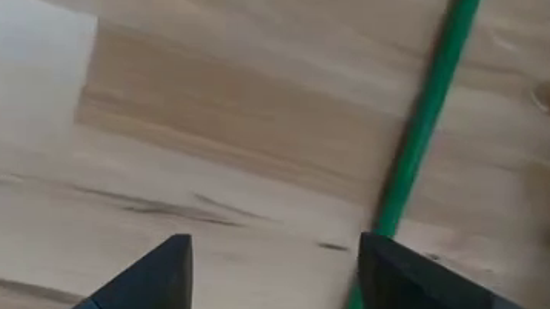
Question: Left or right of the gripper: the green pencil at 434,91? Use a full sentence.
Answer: The side of the gripper that the green pencil at 434,91 is on is the right.

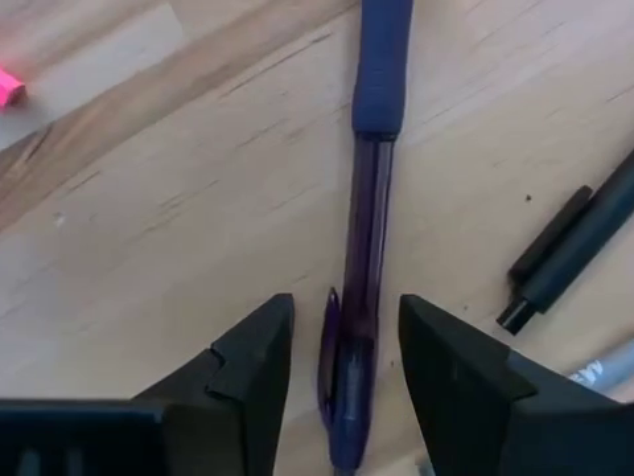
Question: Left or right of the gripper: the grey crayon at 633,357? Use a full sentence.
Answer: The side of the gripper that the grey crayon at 633,357 is on is the right.

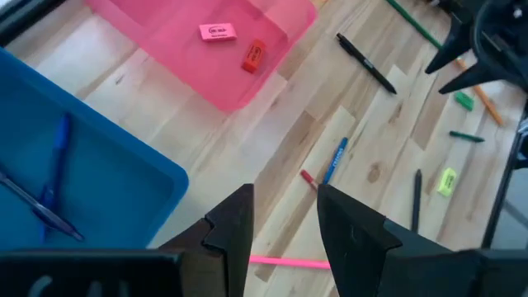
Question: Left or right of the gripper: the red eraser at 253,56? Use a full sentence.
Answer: The side of the gripper that the red eraser at 253,56 is on is the left.

